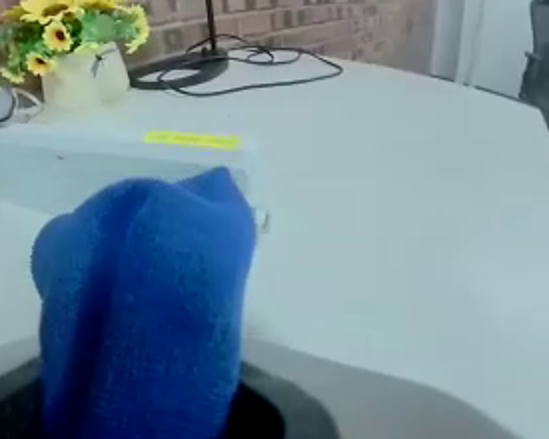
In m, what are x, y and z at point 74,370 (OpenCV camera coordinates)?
(-0.043, 0.038, 0.058)

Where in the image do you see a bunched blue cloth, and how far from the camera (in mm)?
[148, 306], 63 mm

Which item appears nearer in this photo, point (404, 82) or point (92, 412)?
point (92, 412)

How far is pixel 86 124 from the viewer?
0.278m

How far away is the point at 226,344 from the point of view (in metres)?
0.072

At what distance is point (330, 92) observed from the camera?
389 millimetres

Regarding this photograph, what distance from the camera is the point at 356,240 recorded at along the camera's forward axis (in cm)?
18.2

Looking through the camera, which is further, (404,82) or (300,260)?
(404,82)

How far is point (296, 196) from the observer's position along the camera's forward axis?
20.9cm

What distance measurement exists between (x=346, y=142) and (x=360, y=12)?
1.262 m

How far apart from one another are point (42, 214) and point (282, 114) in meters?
0.253

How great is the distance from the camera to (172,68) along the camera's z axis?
444 mm

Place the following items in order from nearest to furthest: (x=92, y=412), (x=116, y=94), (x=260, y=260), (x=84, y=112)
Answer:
(x=92, y=412), (x=260, y=260), (x=84, y=112), (x=116, y=94)

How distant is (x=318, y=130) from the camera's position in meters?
0.292

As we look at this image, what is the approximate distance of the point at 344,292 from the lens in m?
0.154

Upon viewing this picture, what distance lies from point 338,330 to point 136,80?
0.417 m

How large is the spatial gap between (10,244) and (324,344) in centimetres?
18.1

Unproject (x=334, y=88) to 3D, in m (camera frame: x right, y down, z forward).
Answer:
(0.088, -0.170, 0.404)
